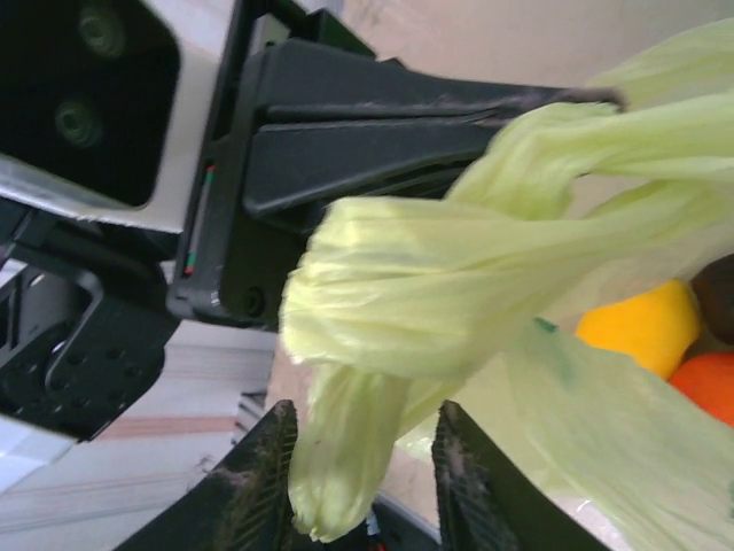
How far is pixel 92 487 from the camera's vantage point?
0.60 metres

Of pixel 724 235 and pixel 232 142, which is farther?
pixel 724 235

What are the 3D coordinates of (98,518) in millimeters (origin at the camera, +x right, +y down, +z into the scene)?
(-365, 336, 613)

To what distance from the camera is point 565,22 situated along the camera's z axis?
400mm

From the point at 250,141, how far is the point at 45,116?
0.04 metres

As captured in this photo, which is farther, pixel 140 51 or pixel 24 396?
pixel 24 396

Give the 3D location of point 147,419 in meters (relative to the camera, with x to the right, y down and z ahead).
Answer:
(-0.309, 0.209, 0.639)

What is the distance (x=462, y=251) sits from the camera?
0.314ft

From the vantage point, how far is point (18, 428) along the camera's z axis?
0.616ft

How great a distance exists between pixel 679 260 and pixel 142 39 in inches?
12.72

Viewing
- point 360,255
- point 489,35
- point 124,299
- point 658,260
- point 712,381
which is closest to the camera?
point 360,255

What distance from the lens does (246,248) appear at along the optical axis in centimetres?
11.0

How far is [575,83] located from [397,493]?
41.6 centimetres

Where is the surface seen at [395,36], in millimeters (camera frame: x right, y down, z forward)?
(40, -306, 581)

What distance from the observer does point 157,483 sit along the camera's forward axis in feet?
2.16

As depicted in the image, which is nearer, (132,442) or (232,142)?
(232,142)

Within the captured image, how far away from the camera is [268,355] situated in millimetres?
749

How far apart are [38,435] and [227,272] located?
0.15m

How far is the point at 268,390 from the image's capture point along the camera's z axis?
66.4 centimetres

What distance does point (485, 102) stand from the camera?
98 mm

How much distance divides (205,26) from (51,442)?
2.016ft

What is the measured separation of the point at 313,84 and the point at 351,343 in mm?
61

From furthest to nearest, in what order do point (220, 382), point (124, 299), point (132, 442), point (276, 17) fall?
point (220, 382) → point (132, 442) → point (124, 299) → point (276, 17)
